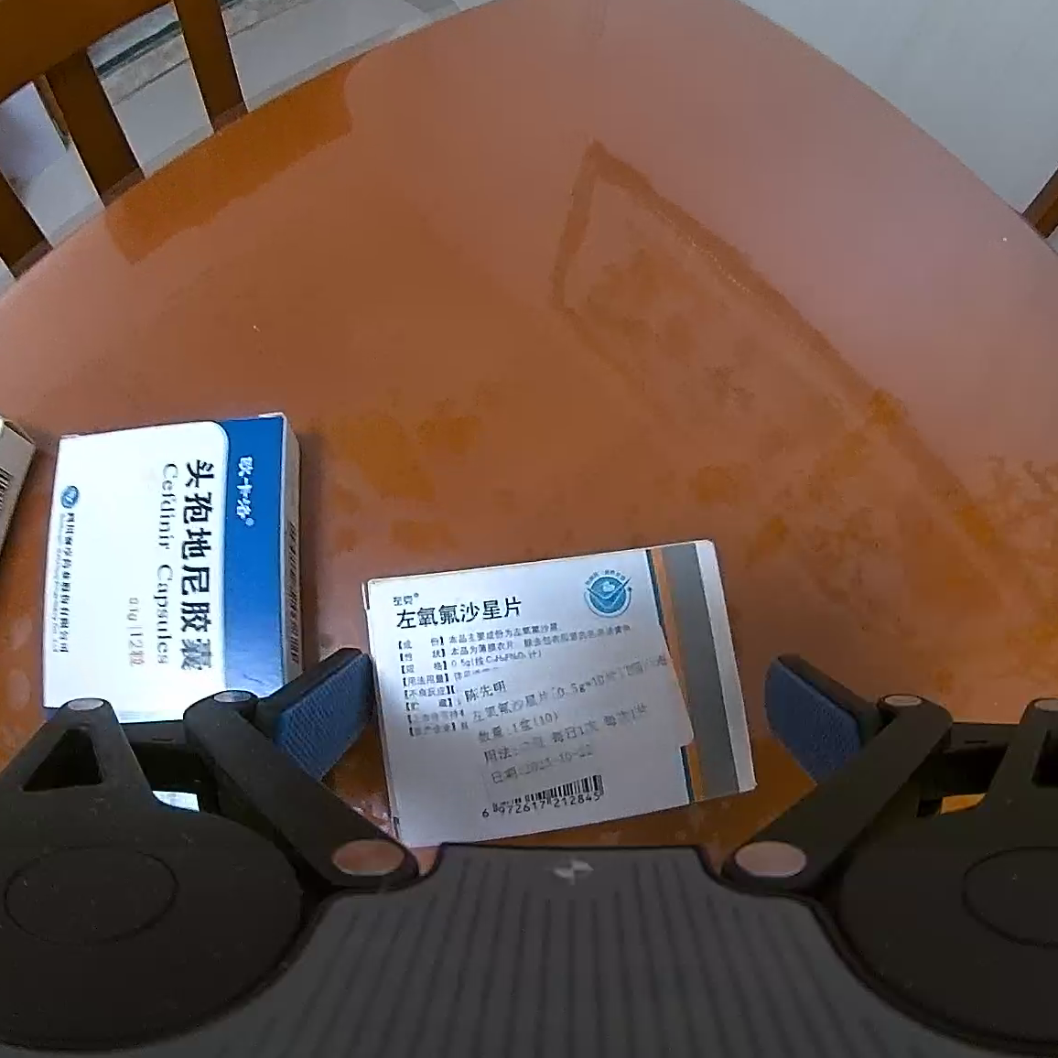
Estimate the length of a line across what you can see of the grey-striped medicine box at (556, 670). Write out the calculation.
Actual span ≈ 6.1 cm
Endpoints: (542, 561), (576, 826)
Apparent span = √((576 - 542)² + (826 - 561)²) = 267 px
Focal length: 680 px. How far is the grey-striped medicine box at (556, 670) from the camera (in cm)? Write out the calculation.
Distance = focal length · actual span / apparent span = 680 · 6.1 / 267 = 15.5 cm
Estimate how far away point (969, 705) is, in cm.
18.2
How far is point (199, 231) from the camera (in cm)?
19.7
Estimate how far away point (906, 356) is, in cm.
22.0
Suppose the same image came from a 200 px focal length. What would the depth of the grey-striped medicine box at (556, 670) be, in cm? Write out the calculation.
Distance = focal length · actual span / apparent span = 200 · 6.1 / 267 = 4.6 cm
